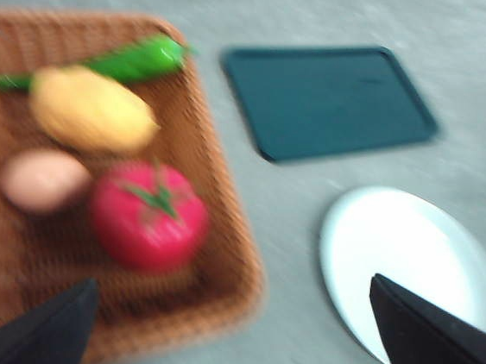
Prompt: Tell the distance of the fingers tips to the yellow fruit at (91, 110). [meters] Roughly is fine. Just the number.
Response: 0.24

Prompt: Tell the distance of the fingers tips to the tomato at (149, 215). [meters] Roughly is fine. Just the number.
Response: 0.16

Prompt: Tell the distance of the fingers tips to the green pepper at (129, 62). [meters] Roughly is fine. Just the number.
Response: 0.29

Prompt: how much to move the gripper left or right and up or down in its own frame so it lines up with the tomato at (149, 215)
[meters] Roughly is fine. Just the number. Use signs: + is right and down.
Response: (-0.06, 0.04)

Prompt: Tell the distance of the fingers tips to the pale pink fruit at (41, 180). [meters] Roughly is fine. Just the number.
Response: 0.23

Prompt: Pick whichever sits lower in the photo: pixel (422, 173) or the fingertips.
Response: the fingertips

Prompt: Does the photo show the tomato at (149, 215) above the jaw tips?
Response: yes

